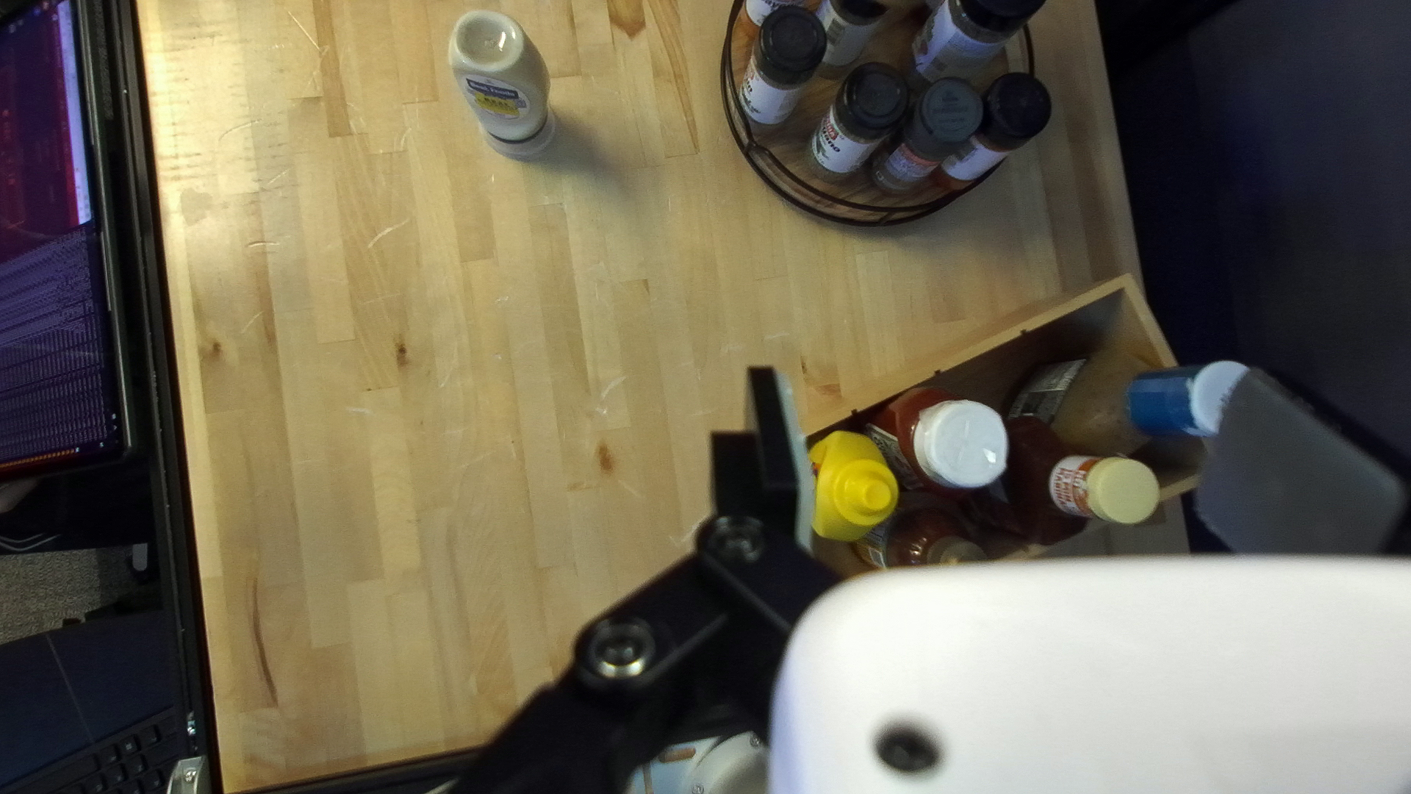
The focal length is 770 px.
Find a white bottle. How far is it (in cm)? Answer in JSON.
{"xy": [497, 62], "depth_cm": 47.3}
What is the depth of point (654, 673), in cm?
10.2
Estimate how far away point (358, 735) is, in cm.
56.8
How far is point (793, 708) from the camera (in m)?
0.081
